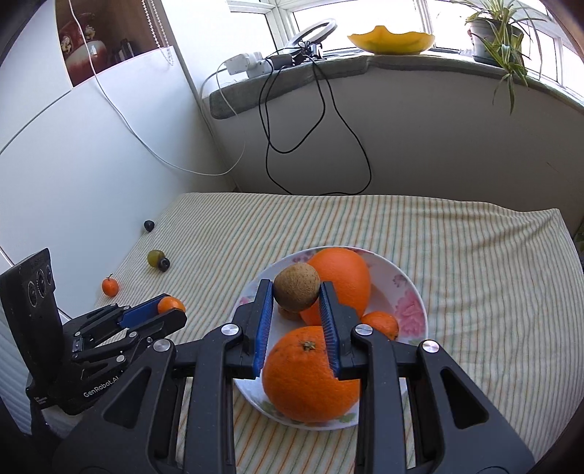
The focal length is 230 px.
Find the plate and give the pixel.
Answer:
(409,277)

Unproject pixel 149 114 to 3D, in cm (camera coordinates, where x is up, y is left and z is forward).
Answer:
(28.4, 35.1, 40.7)

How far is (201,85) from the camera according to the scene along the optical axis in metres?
0.508

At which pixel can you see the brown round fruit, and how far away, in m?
[296, 287], 0.109 m

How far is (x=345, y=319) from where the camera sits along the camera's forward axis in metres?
0.085

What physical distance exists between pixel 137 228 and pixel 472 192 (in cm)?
79.2

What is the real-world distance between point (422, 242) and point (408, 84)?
306mm

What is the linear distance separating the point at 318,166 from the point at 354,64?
26.6 cm

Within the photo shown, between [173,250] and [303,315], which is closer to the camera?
[303,315]

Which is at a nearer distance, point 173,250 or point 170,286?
point 170,286

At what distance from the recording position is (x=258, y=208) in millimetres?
376

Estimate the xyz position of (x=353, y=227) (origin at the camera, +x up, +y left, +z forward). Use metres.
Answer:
(0.005, -0.079, 0.292)

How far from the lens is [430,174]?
0.431 m

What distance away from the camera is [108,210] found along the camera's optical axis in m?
0.364

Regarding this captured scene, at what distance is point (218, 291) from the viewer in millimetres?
277

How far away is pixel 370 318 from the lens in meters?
0.157

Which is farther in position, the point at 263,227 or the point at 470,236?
the point at 263,227

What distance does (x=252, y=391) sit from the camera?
5.85 inches

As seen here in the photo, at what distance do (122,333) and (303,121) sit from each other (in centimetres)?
54.1

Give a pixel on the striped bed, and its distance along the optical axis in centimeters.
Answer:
(475, 255), 20.2 centimeters
